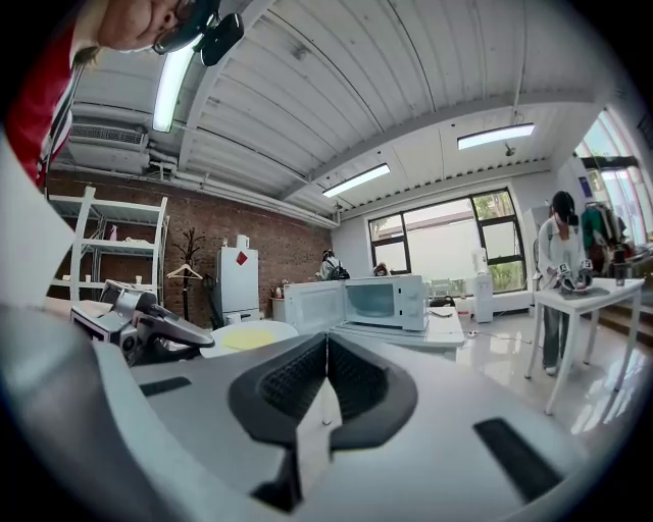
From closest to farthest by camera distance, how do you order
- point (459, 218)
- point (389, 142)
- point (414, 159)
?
point (389, 142) < point (414, 159) < point (459, 218)

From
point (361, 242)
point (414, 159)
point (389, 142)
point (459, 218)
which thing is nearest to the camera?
point (389, 142)

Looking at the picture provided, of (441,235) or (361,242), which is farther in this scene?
(361,242)

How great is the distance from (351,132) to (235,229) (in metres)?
2.161

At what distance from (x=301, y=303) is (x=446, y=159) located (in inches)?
113.90

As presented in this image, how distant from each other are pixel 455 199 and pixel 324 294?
11.027ft

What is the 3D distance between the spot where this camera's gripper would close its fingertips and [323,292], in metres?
0.583

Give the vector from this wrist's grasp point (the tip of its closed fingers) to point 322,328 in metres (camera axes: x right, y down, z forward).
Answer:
(-0.011, 0.258, 0.536)

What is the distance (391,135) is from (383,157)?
544 millimetres

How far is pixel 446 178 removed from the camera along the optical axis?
2.284 metres

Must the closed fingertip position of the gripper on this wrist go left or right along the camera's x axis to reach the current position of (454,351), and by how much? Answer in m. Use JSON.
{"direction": "right", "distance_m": 0.425}

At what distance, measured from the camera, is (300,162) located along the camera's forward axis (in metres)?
1.988

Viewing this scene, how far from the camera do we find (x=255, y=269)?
1.837m

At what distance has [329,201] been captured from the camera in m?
3.205

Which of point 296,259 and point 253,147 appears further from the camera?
point 296,259

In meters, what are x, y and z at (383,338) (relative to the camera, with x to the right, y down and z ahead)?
(0.212, 0.305, 0.523)

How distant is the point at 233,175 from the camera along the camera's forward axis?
2.045 m

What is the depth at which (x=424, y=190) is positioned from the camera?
256.3 centimetres

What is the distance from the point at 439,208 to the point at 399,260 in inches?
53.82

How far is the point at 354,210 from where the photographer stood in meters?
3.580

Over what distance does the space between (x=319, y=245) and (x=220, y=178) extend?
8.180 ft

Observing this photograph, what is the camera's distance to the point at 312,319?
2.033 ft

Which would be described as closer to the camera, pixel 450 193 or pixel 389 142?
pixel 389 142

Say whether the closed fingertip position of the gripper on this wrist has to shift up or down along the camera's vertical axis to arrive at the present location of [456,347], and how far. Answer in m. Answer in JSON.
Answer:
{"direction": "down", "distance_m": 0.231}

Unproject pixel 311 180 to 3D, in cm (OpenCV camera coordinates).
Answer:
(-23.2, -118.0, 218.1)

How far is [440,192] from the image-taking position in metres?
2.445

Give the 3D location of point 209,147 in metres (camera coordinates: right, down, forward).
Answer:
(-1.499, -1.425, 1.416)
